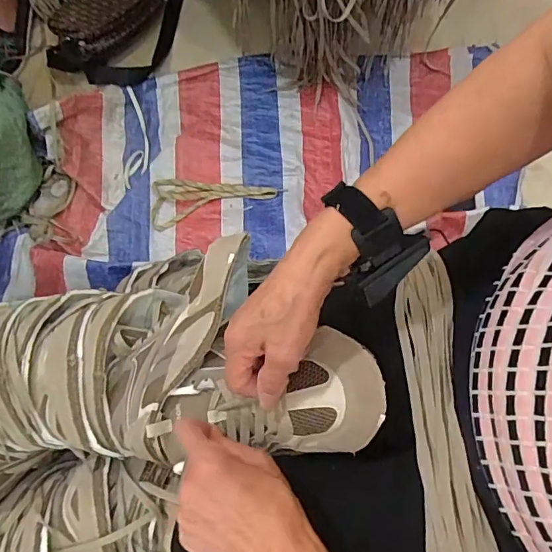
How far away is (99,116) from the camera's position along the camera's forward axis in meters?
0.846

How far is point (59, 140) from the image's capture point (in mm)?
797

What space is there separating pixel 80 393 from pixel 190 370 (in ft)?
0.378

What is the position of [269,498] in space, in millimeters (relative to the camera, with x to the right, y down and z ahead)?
(-4, 150, 313)

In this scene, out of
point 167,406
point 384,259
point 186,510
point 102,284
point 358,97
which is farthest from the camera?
point 358,97

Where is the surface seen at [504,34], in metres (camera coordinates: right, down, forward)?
(0.461, -0.486, 0.940)

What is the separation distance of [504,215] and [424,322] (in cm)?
14.9

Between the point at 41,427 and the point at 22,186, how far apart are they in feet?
1.528

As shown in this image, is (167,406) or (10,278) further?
(10,278)

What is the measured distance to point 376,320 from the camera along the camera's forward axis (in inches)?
17.27

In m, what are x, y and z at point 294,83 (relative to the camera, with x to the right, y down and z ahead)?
(0.036, -0.370, 0.894)

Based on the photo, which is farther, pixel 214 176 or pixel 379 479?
pixel 214 176

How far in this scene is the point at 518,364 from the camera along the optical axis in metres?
0.288

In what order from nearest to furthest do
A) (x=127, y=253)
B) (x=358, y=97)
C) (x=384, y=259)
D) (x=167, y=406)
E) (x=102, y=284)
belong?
(x=384, y=259), (x=167, y=406), (x=102, y=284), (x=127, y=253), (x=358, y=97)

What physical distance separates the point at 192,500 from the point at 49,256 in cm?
56.3

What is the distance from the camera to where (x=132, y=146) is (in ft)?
2.751

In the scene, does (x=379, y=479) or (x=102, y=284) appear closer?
(x=379, y=479)

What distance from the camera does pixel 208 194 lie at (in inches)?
32.48

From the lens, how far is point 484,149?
0.309m

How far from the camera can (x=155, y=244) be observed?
79.9 centimetres

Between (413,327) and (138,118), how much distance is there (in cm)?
67.6

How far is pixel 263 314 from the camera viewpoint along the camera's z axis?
337mm

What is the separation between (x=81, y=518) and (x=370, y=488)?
293mm
